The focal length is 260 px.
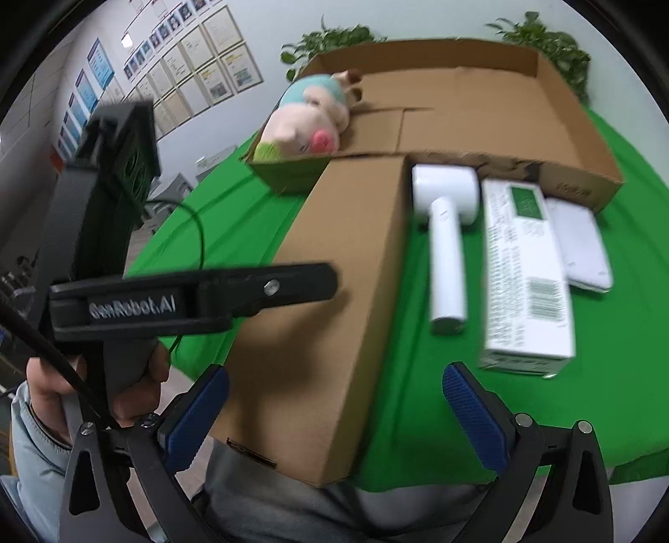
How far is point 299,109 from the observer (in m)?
0.267

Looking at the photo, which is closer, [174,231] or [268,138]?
[268,138]

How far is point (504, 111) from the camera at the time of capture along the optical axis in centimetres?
24.9

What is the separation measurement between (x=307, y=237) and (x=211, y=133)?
6.885 ft

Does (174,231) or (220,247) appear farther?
(174,231)

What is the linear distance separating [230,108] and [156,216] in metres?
1.055

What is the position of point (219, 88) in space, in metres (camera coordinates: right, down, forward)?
(-0.798, -1.419, 1.241)

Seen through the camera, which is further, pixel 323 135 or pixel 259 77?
pixel 259 77

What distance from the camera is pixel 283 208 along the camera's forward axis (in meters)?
0.325

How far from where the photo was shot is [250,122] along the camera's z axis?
145.1 centimetres

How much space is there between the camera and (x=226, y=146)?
1688 mm

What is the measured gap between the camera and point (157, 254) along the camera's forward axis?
1.301ft

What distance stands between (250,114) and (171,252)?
61.75 inches

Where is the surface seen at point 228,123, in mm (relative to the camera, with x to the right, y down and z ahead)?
(-781, -1247, 1499)

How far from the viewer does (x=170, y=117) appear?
4.975 ft

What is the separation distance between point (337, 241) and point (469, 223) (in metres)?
0.134

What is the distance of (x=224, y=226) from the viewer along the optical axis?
0.354m
